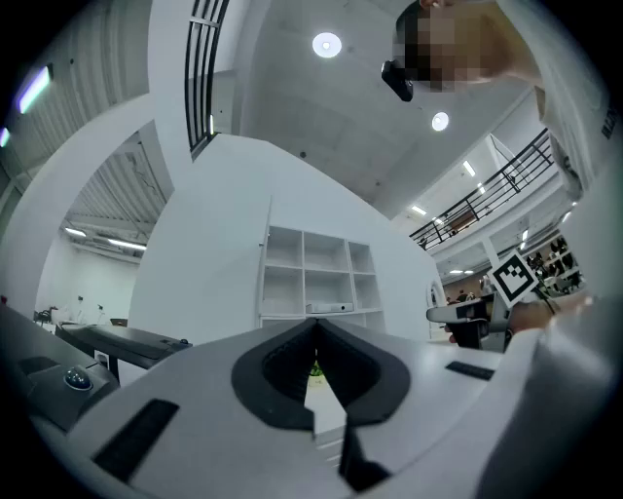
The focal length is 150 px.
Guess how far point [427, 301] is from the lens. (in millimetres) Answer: 1789 millimetres
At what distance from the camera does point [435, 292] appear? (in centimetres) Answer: 196 centimetres
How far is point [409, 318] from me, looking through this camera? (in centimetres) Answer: 153 centimetres
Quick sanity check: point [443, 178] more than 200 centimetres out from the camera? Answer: yes
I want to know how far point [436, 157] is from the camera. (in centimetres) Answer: 378 centimetres
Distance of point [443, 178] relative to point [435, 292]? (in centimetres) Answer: 523 centimetres
